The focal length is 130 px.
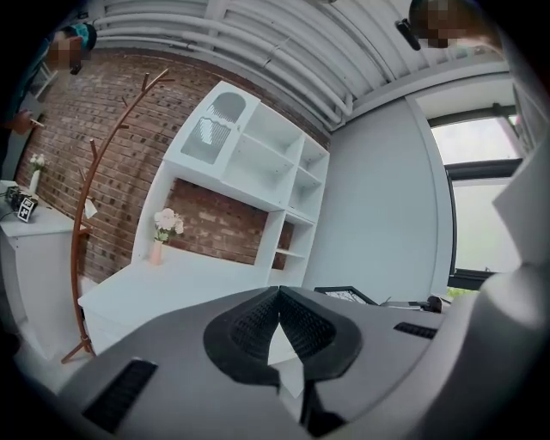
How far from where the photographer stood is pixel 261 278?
2.490 feet

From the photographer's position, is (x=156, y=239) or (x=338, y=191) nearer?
(x=156, y=239)

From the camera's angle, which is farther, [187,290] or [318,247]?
[318,247]

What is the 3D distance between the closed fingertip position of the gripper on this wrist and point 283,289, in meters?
0.010

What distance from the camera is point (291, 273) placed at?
3.059ft

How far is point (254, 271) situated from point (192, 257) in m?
0.422

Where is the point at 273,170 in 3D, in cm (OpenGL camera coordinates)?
(-1.3, 38.7, -95.4)

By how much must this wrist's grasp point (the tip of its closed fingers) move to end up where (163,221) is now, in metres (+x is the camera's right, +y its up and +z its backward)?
(-0.498, 0.053, -0.359)

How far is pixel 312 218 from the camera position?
0.892 metres

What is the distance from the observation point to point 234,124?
600 millimetres

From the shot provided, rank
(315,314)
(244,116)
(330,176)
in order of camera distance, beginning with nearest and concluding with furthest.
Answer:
1. (315,314)
2. (244,116)
3. (330,176)

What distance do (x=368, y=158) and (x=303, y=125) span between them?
798 mm

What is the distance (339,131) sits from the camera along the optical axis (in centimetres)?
141.3

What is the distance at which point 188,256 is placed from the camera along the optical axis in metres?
0.703

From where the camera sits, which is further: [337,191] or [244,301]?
[337,191]

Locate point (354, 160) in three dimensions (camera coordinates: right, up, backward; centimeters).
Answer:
(80.2, 62.1, -113.5)

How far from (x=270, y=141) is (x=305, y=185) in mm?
464

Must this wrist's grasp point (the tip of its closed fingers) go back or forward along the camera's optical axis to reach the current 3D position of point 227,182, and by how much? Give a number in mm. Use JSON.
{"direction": "forward", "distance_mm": 504}

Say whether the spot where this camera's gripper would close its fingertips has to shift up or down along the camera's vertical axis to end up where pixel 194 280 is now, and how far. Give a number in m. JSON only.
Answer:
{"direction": "down", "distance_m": 0.236}

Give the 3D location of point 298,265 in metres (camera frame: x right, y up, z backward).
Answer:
(0.166, -0.315, -0.900)

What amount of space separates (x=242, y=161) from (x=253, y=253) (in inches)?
27.49

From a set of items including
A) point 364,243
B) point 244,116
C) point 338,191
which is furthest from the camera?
point 338,191

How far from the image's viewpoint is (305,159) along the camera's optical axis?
3.716ft

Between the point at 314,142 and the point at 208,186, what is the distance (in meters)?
0.853

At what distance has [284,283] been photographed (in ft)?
3.016

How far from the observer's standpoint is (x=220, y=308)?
0.227ft

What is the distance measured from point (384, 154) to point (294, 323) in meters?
1.407
